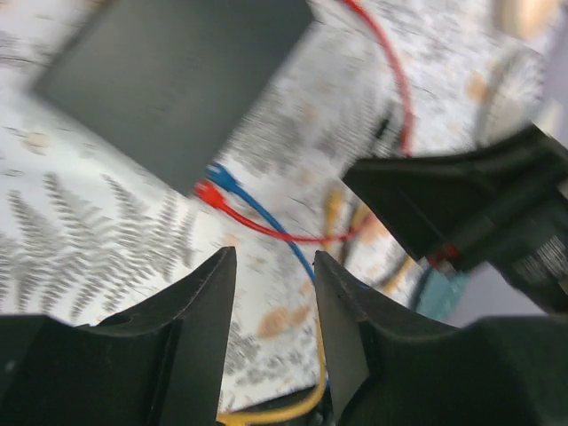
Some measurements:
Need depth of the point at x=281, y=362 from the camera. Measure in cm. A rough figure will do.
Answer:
41 cm
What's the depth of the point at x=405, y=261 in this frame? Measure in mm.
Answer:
539 mm
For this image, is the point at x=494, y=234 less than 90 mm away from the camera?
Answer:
no
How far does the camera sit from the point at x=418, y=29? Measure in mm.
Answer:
360 mm
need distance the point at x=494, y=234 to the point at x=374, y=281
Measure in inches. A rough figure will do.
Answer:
12 in
